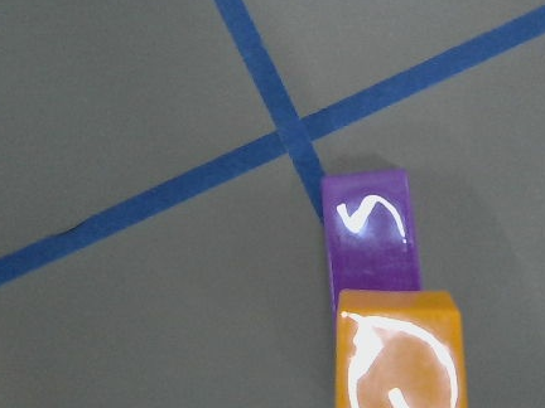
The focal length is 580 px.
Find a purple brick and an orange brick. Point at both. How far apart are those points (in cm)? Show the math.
Purple brick: pixel (371, 237), depth ≈ 19.9 cm
Orange brick: pixel (398, 380), depth ≈ 14.3 cm
Offset in the image plane ≈ 2.9 cm
Depth offset = 19.9 − 14.3 = 5.6 cm
Straight-line distance = √(offset in the image plane² + depth offset²) = √(2.9² + 5.6²) = 6.3 cm
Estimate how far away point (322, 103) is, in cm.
22.7
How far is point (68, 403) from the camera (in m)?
0.232
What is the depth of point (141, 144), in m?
0.228
